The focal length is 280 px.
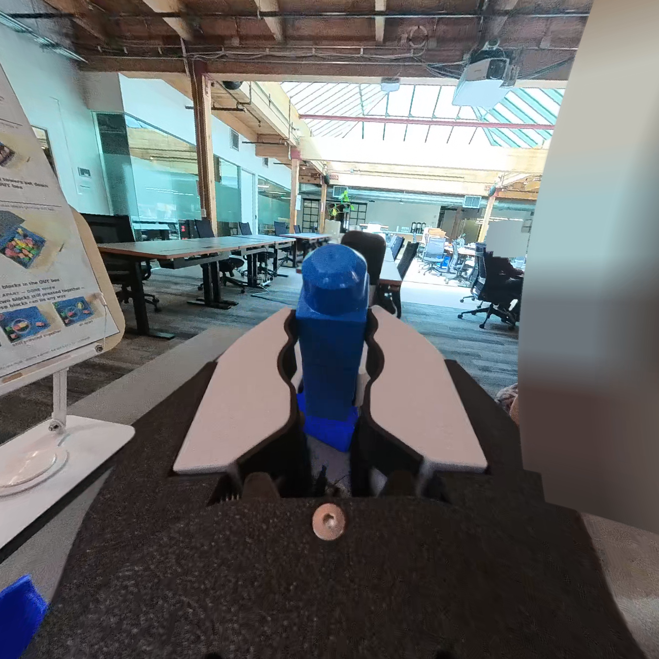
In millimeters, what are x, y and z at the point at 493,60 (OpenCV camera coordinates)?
(1608, -2643, 2718)

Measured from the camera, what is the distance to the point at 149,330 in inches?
97.85

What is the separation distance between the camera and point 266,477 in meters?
0.06

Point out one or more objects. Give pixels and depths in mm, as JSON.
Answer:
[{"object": "top block", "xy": [331, 331], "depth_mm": 121}, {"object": "white stand", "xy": [53, 256], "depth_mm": 387}]

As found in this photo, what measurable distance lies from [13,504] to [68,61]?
6296 mm

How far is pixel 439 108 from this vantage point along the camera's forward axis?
4.97 meters

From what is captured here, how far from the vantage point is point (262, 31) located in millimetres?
3545

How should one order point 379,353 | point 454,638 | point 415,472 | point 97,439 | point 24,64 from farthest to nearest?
point 24,64 → point 97,439 → point 379,353 → point 415,472 → point 454,638

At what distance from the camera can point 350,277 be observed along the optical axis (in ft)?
0.35

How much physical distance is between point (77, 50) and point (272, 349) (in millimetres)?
6588

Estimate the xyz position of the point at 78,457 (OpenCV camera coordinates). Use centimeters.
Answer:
(-38.1, 19.4, 42.0)

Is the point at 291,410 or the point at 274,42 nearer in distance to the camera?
the point at 291,410

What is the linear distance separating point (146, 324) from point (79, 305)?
2.41m

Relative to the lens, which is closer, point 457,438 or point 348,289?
point 457,438

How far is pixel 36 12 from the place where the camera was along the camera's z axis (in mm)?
3416

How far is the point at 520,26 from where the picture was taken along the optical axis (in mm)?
3087

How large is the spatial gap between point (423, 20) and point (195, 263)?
382.9 cm

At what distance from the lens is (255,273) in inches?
178.66
